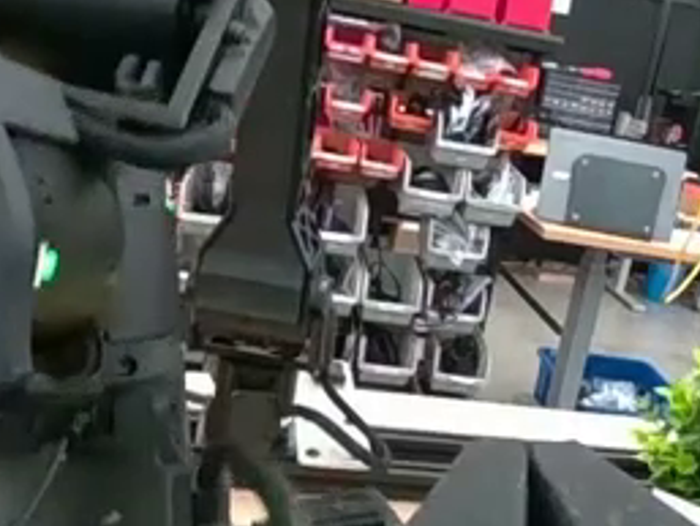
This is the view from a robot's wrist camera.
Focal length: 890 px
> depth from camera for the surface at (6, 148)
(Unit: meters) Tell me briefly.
Roughly 0.17 meters from the viewpoint.
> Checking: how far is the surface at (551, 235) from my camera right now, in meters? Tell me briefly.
Maybe 2.09 meters.
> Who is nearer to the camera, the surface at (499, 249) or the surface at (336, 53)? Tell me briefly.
The surface at (336, 53), by the look of it.
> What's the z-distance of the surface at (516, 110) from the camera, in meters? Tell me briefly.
I'd say 2.14 meters.
